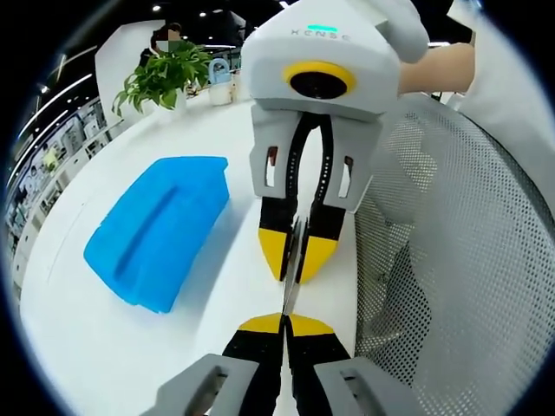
- Tell me how far into the scene the tweezers at (290, 291) sits, measured from the camera. I need it in centimeters.
= 14.5
- Tell me how far into the scene the spot at pixel (349, 263) sits, measured from the camera. I need it in centimeters.
= 16.1
- Tell me how far into the scene the spot at pixel (243, 158) sits, measured from the camera. I need it in centimeters.
= 28.0
- Tell me how far into the scene the spot at pixel (384, 178) sits, measured from the camera. I need it in centimeters.
= 20.1
- Tell me how far into the scene the spot at pixel (166, 182) sits, measured from the camera. I need it in centimeters.
= 21.0
- Tell me how far into the scene the spot at pixel (238, 135) sits, measured from the camera. I need it in centimeters.
= 34.5
